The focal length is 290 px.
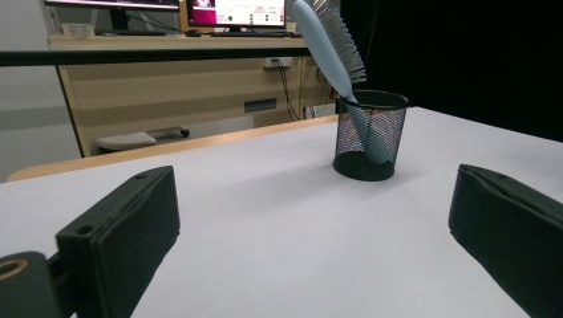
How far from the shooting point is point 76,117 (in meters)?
1.22

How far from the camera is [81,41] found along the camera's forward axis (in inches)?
43.52

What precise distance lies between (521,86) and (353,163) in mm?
1168

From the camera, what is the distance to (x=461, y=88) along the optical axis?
52.09 inches

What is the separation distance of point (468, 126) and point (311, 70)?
4.209 feet

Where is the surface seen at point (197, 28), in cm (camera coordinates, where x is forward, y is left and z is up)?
(165.5, 49.1, 75.5)

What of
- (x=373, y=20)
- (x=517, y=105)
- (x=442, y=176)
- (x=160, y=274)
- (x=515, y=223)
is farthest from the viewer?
(x=373, y=20)

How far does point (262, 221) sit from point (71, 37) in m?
1.27

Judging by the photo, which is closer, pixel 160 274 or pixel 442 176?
pixel 160 274

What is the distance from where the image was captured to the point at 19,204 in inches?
11.71

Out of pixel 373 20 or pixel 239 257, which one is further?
pixel 373 20

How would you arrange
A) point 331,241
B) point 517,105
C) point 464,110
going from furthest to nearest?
point 464,110
point 517,105
point 331,241

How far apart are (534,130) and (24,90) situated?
1956 millimetres

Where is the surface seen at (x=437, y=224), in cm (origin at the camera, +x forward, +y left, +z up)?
(28.6, -15.5, -6.6)

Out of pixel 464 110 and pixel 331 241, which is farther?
pixel 464 110

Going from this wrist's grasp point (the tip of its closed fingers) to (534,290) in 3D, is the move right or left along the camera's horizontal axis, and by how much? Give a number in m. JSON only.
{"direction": "right", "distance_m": 0.047}

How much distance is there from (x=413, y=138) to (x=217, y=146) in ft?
1.14

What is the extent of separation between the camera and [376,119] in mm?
330

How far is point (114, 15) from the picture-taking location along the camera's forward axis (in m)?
1.54

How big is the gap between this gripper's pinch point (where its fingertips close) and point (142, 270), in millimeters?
65

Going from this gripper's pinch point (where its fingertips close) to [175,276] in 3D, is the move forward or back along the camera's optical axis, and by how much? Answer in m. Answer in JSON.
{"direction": "forward", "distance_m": 0.105}

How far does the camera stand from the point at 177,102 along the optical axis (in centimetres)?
142.8

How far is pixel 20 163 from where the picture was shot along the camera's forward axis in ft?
3.75

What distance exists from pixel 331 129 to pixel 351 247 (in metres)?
0.33

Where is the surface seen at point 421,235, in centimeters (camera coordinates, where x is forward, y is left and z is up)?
(27.1, -13.2, -7.2)

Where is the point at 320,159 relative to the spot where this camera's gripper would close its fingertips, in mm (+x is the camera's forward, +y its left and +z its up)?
(310, -47, 6)

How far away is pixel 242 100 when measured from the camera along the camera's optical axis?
1614 mm
